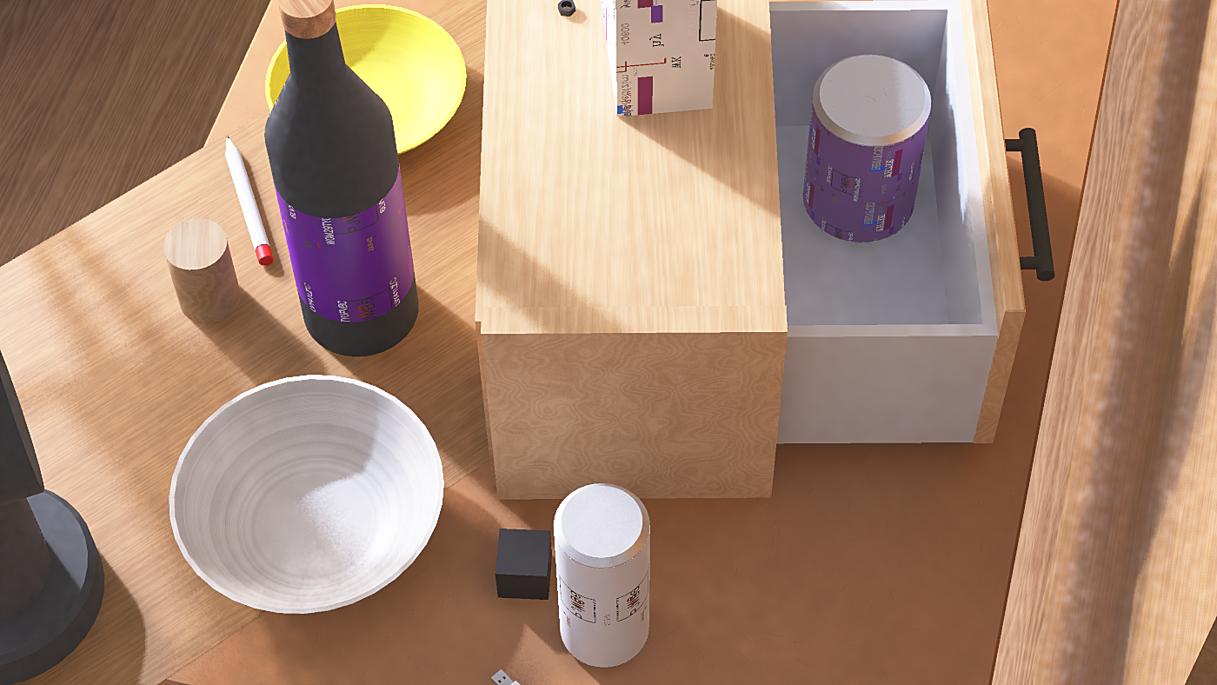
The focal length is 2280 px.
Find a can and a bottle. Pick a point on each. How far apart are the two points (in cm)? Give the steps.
Can: pixel (865, 147), depth ≈ 140.7 cm
Bottle: pixel (340, 192), depth ≈ 133.0 cm
Gap in the image plane ≈ 31.7 cm
Depth gap = 140.7 - 133.0 = 7.7 cm
Straight-line distance = sqrt(gap in the image plane^2 + depth gap^2) = sqrt(31.7^2 + 7.7^2) = 32.6 cm
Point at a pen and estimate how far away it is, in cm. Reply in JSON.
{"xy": [248, 203], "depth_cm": 153.1}
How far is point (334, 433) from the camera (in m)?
1.425
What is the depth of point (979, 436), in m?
1.404
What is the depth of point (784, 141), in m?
1.542
